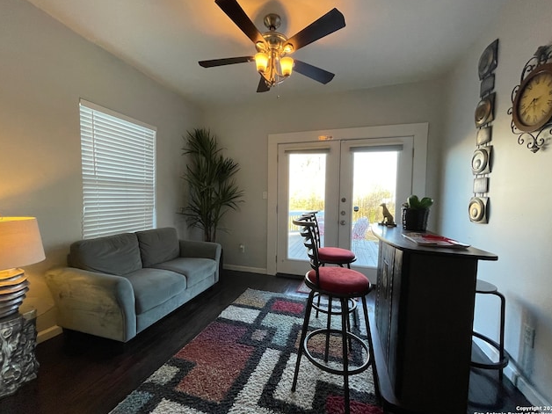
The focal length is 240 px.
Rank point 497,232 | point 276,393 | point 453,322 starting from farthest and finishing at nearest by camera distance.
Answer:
point 497,232 → point 276,393 → point 453,322

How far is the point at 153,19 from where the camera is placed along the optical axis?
6.52ft

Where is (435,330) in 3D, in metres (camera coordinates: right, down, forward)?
(0.84, 0.65, 1.23)

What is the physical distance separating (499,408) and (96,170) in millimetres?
3718

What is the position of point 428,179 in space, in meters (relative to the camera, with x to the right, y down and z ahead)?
(1.98, -0.35, 3.05)

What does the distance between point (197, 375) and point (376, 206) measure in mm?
2779

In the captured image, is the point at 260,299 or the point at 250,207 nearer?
the point at 260,299

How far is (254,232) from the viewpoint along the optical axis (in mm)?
3834

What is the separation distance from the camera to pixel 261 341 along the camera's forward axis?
1988 millimetres

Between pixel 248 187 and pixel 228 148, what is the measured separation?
0.73m

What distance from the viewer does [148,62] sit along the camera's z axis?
8.79ft

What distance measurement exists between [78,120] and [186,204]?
5.94 feet

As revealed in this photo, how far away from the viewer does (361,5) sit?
180cm

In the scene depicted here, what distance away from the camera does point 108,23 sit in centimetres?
205

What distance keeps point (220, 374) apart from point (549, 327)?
6.58 feet

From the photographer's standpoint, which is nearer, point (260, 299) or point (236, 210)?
point (260, 299)

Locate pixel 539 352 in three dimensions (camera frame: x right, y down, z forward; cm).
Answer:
(156, 86, 139)

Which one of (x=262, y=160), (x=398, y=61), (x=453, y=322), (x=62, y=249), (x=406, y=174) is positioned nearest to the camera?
(x=453, y=322)

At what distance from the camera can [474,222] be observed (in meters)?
2.12

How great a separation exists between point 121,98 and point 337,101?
2733 millimetres

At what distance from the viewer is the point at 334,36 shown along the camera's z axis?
2.14 meters

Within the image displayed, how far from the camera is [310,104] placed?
11.4 ft
